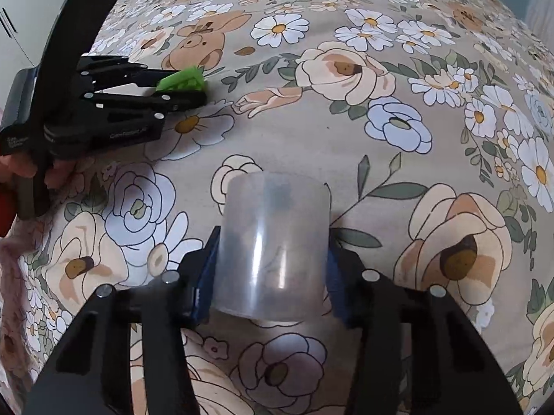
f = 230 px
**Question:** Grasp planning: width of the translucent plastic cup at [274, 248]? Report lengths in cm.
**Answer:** roughly 4.5 centimeters

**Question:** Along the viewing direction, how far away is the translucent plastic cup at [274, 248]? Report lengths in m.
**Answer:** roughly 0.082 meters

